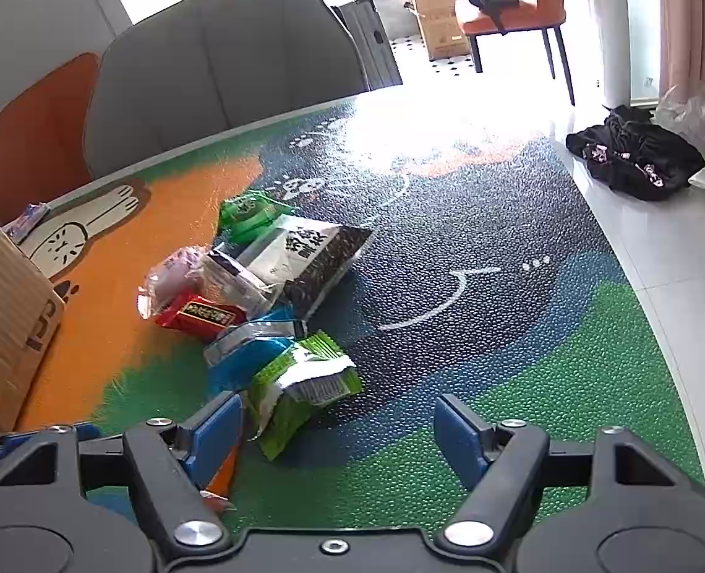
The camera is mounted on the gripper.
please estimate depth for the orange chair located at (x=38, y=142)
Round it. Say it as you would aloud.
Eighty-three centimetres.
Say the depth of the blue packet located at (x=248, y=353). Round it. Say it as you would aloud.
Twenty-three centimetres.
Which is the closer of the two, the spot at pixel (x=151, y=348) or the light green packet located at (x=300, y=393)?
The light green packet located at (x=300, y=393).
